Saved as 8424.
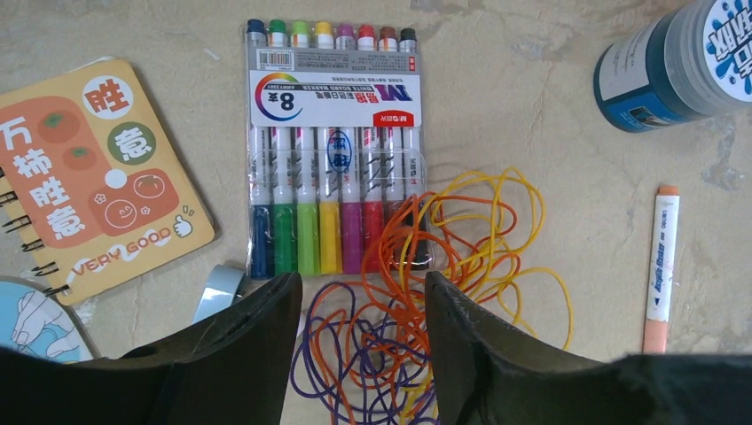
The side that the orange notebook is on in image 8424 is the left.
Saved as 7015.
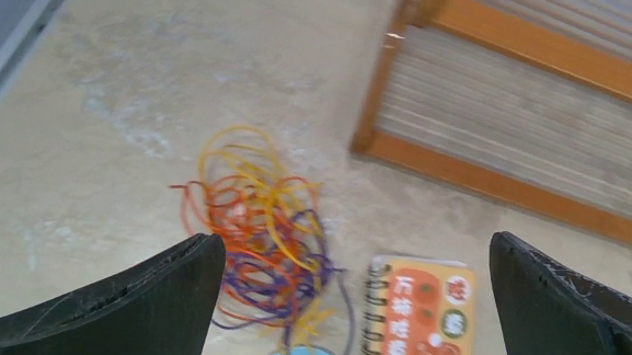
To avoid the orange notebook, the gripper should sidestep left.
